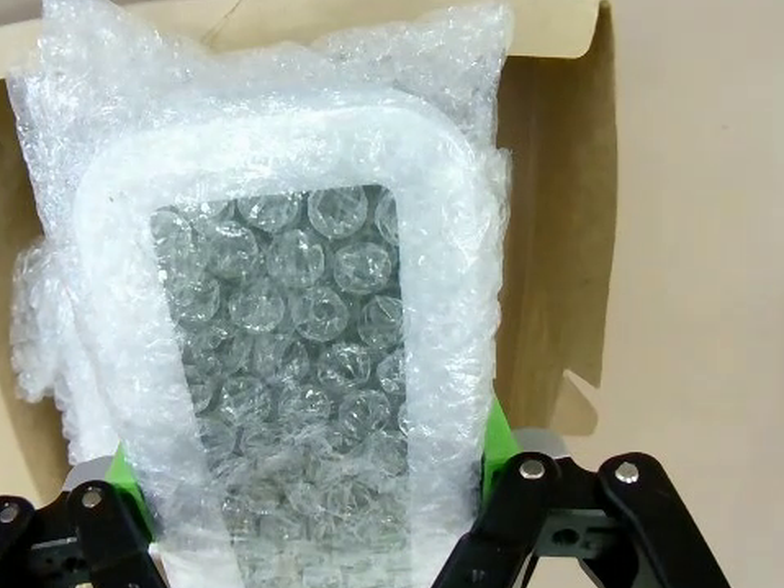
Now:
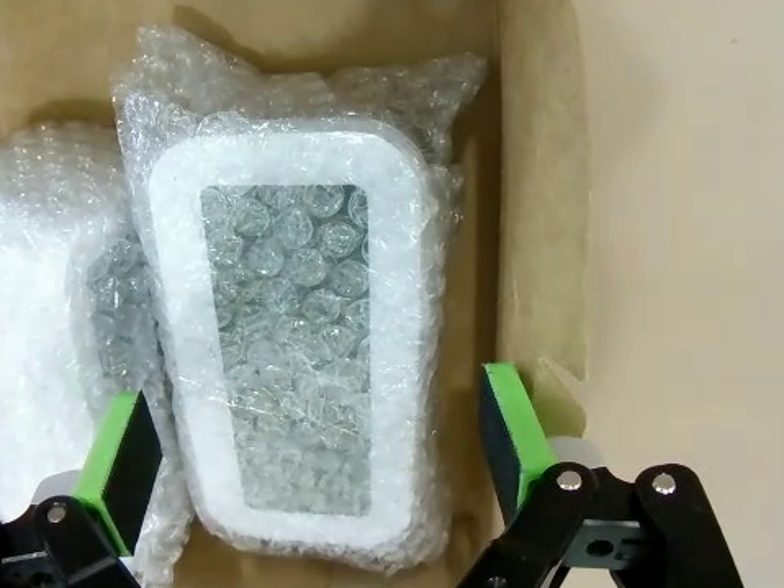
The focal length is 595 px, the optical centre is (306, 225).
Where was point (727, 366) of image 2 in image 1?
[702, 388]
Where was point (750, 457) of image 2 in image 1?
[721, 469]
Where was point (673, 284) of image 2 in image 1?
[660, 319]
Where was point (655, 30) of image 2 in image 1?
[658, 115]
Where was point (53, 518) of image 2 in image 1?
on the gripper
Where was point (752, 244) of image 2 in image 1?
[726, 289]
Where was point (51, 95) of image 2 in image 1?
hidden
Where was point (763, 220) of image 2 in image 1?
[736, 269]
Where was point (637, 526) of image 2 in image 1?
on the gripper
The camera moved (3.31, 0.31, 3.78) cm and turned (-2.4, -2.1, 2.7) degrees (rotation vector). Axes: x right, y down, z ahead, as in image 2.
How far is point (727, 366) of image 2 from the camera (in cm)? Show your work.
In image 1: (702, 388)
Lens distortion: too large to triangulate
Depth ≈ 19.0 cm
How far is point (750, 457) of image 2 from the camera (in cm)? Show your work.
In image 1: (721, 469)
Lens distortion: too large to triangulate
Depth ≈ 20.3 cm
